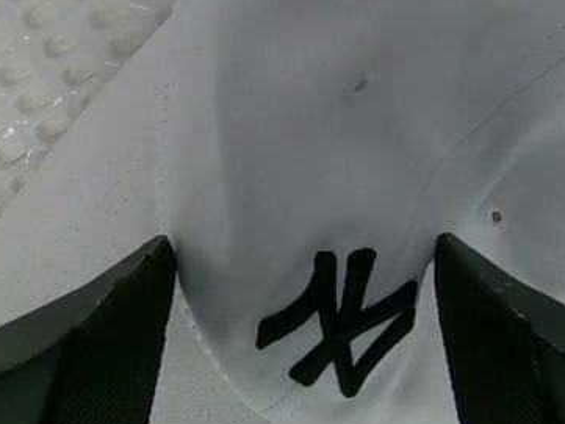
> The surface at (182, 404) closer than 0.07 m to the lens? (Y/N)
N.
> The surface at (451, 232) closer than 0.3 m to the lens? (Y/N)
Y.
> The white cap at (431, 77) closer than 0.07 m to the lens? (Y/N)
N.
